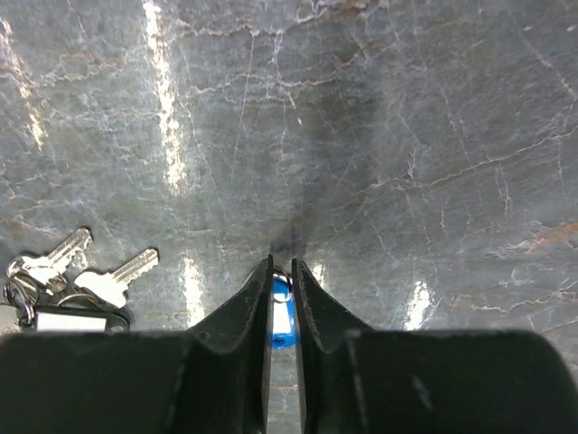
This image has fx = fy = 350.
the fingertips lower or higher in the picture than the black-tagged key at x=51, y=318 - higher
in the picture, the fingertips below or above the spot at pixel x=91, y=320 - above
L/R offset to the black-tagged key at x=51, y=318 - left: 11 centimeters
